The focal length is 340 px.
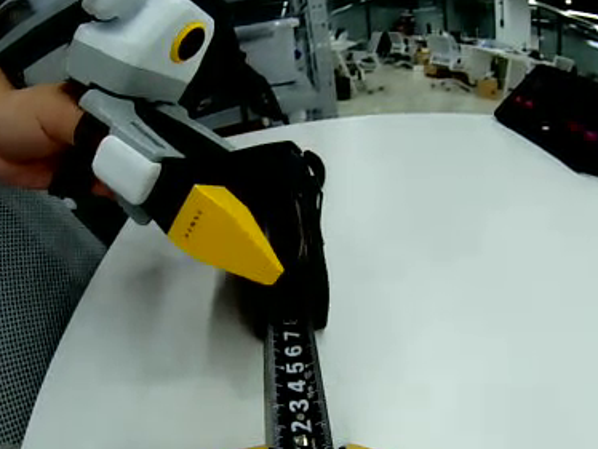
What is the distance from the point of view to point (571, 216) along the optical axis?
0.723 ft

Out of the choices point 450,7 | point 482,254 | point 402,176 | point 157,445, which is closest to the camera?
point 157,445

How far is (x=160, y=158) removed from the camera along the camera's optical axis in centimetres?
13.6

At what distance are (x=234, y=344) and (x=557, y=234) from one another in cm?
24.2

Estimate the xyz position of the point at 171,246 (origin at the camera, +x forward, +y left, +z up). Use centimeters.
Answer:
(25.6, 10.1, -1.6)

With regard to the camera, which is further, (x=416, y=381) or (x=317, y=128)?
(x=317, y=128)

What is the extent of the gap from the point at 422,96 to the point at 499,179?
3.53 meters

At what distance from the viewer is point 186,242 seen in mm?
142

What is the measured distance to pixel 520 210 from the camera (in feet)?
0.77

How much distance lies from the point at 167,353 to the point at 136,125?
4.76 inches

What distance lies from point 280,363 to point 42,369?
0.683 feet

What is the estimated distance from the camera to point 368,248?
0.713 ft

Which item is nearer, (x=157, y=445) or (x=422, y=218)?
(x=157, y=445)

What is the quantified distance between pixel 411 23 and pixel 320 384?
613.1 centimetres

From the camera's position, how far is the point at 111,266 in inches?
9.78

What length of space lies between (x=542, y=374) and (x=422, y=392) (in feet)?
0.21

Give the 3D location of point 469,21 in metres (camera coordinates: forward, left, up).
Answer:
(4.512, -2.802, 3.609)

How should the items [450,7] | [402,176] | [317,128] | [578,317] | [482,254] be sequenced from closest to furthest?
[578,317] < [482,254] < [402,176] < [317,128] < [450,7]

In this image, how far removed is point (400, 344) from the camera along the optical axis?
6.04 inches

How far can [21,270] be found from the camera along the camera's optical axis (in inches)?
8.33

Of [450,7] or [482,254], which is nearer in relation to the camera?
[482,254]

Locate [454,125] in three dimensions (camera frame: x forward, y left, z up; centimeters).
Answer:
(42.2, -21.2, 14.4)

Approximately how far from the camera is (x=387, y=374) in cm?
14.0
